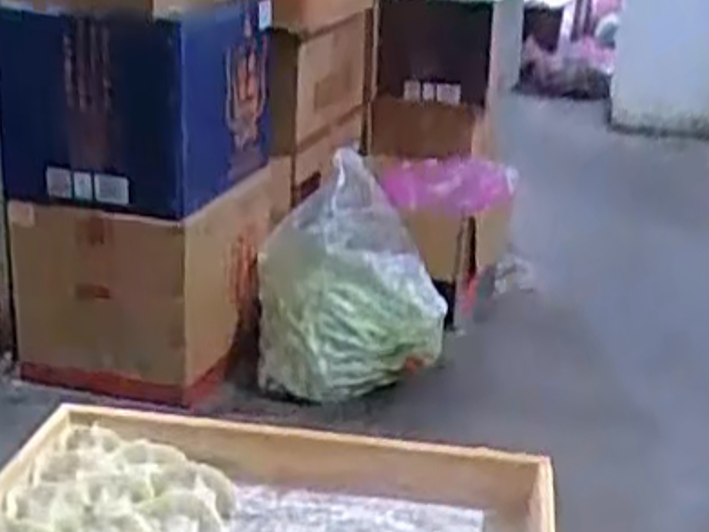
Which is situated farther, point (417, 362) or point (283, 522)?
point (417, 362)

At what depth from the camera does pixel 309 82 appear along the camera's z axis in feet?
5.472

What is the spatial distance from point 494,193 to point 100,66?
0.715 meters

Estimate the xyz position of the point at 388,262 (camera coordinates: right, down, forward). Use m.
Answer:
(0.051, -0.005, 1.674)

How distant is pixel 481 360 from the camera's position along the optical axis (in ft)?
6.385

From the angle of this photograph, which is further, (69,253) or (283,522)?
(69,253)

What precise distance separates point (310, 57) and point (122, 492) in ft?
3.264

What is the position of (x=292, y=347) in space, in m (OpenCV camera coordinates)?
(-0.088, 0.117, 1.621)

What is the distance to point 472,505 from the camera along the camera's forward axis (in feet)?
2.503

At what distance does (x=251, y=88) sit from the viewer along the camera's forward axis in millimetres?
1594

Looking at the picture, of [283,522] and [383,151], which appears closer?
[283,522]

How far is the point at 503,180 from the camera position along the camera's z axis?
2.008 m

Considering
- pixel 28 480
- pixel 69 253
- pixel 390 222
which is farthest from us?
pixel 390 222

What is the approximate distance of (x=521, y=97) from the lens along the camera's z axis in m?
2.325

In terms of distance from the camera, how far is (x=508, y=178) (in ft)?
6.667

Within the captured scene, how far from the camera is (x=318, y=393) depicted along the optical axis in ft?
5.392

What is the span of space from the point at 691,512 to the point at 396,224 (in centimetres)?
62.3

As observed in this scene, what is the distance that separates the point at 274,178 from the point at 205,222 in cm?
22.4

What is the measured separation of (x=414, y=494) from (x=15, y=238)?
967 mm

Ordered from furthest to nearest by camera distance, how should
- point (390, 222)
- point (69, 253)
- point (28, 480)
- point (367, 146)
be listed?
point (367, 146)
point (390, 222)
point (69, 253)
point (28, 480)

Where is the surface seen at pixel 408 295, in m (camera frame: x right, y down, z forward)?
(0.081, 0.043, 1.688)

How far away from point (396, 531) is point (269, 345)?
890 millimetres

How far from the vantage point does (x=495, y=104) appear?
2192 mm
